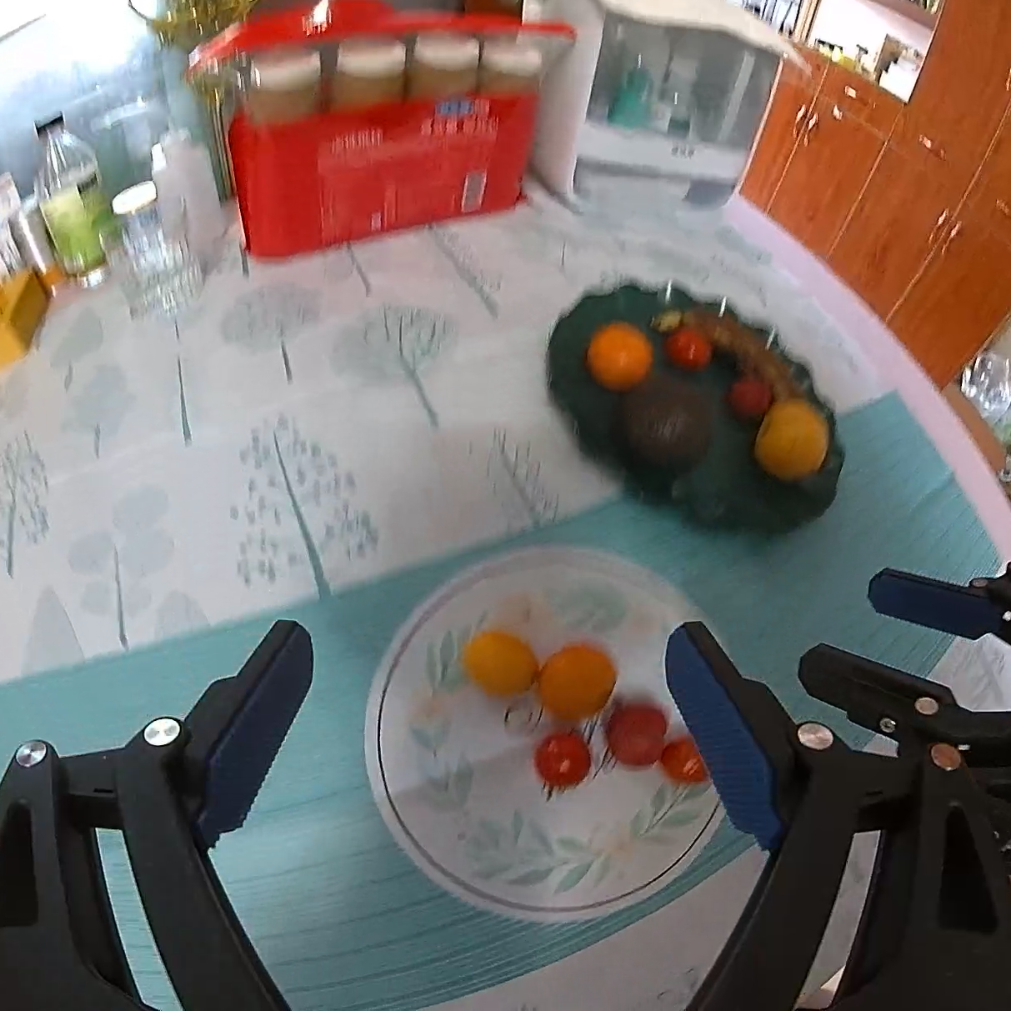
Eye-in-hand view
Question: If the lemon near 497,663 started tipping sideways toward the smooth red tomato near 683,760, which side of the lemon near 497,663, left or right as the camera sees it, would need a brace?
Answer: Right

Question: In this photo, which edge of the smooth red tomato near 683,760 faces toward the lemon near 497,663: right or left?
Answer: Left

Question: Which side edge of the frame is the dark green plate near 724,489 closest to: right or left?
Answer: Right

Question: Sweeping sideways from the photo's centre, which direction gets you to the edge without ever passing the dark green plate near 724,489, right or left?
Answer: Left

